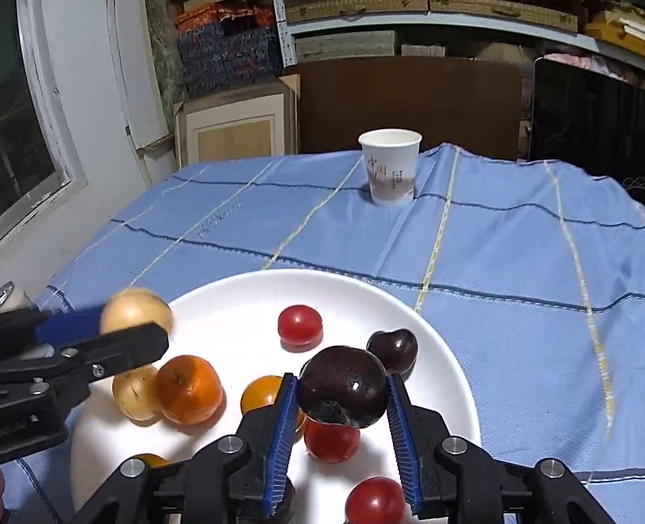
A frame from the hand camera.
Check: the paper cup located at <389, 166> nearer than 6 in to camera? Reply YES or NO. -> NO
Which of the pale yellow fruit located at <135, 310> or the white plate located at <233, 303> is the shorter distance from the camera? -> the pale yellow fruit
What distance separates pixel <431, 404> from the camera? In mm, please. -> approximately 171 mm
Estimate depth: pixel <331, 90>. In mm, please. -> approximately 1159 mm
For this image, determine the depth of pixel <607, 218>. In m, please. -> approximately 0.321 m
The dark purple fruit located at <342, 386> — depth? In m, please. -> approximately 0.103 m
